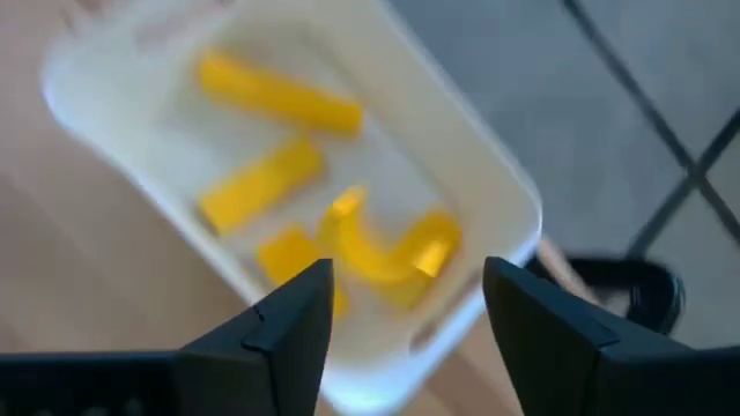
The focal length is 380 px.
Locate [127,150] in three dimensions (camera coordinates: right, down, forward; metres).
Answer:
(-0.146, -0.034, 0.217)

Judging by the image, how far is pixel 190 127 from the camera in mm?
226

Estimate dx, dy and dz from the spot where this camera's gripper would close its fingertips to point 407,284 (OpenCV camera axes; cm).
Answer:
(0.8, 2.7, 11.8)

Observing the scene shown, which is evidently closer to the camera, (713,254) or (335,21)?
(335,21)

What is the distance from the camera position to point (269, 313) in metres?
0.072

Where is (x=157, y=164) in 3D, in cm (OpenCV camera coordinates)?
(-13.0, -2.6, 22.0)

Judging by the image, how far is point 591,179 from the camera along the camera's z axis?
1.428m

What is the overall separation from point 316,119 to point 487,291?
0.162 m

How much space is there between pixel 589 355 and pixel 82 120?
0.869 feet

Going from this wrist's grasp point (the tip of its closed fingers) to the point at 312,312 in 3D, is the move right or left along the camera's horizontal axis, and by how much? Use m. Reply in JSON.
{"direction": "left", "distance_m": 0.025}

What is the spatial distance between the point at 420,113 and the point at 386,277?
9.9 cm

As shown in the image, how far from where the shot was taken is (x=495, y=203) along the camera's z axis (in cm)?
21.6

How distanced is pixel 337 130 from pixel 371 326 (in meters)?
0.126

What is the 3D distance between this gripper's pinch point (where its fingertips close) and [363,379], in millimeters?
93

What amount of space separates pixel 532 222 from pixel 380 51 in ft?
0.395

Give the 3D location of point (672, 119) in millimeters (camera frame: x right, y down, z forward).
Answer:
(1261, -382, 1590)

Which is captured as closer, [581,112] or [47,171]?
[47,171]

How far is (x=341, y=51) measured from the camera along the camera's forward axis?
0.757ft

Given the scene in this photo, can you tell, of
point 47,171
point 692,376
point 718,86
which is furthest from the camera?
point 718,86

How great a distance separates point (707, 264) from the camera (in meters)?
1.569

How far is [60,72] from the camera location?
0.212 metres

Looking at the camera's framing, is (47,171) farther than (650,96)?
No

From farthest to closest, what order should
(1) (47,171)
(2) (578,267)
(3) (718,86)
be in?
(3) (718,86) → (2) (578,267) → (1) (47,171)

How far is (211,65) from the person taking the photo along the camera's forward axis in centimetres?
20.8

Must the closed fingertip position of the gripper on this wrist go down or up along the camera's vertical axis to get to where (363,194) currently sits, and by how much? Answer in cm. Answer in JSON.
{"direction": "up", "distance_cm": 2.8}

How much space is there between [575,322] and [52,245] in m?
0.252

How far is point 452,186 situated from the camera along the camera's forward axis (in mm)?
247
